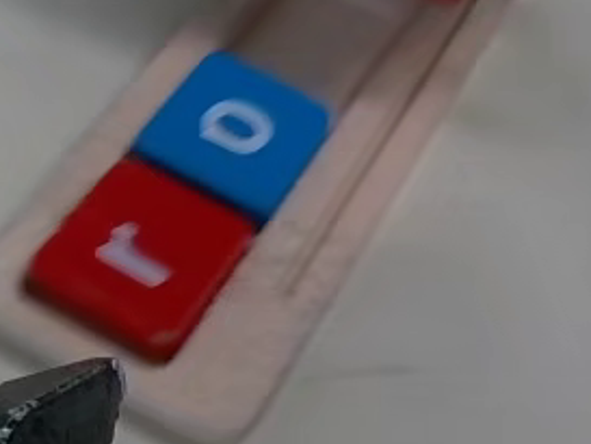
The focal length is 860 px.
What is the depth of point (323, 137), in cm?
17.7
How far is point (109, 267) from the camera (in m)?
0.156
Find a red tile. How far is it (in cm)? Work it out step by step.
Position in the image: (137, 260)
Edges: (67, 216), (213, 297)
Span in pixels = √((213 - 67)² + (297 - 216)²) = 167 px
Actual span ≈ 3.1 cm
Distance from the camera = focal length × actual span / span in pixels = 860 × 3.1 / 167 = 16.0 cm
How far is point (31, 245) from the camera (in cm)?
15.9
